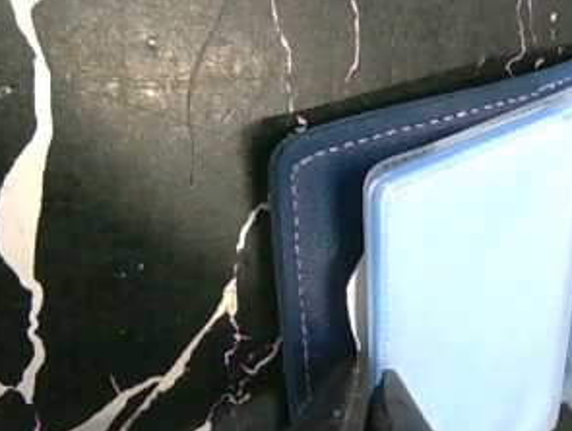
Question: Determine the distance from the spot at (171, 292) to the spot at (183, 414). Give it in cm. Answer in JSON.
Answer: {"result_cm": 2.7}

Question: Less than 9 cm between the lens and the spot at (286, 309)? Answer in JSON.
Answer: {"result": false}

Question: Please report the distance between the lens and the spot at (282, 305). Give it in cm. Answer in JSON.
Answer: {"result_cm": 13.8}

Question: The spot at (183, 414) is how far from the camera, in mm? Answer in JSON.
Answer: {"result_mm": 143}

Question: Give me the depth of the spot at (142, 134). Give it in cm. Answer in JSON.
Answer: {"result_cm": 11.8}

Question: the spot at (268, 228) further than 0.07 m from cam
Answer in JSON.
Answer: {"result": true}

